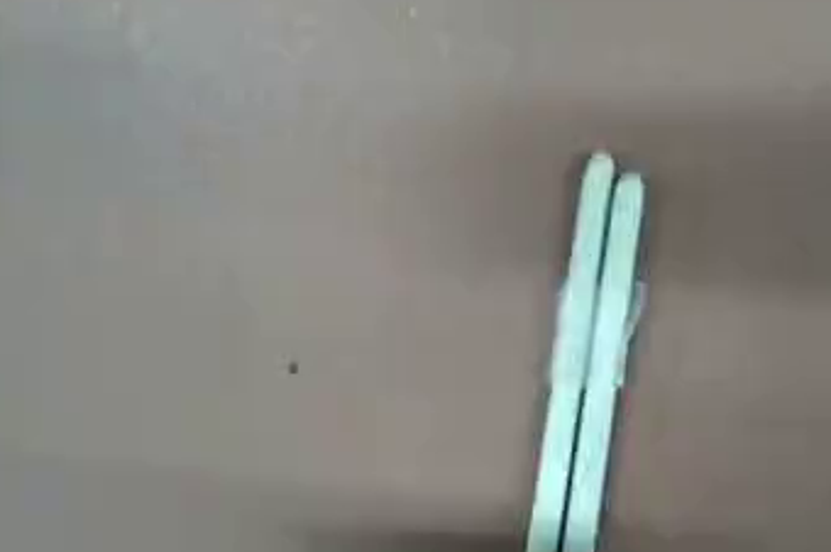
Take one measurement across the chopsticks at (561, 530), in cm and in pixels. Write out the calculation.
Actual span ≈ 1.4 cm
Edges: (526, 525), (599, 536)
Apparent span = √((599 - 526)² + (536 - 525)²) = 74 px
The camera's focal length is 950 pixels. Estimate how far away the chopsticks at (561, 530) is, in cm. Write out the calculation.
Depth = focal length × actual span / apparent span = 950 × 1.4 / 74 = 18.0 cm
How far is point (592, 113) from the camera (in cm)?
16.5
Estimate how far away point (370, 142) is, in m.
0.17
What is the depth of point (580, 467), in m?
0.18
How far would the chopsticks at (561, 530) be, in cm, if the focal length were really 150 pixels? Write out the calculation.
Depth = focal length × actual span / apparent span = 150 × 1.4 / 74 = 2.8 cm
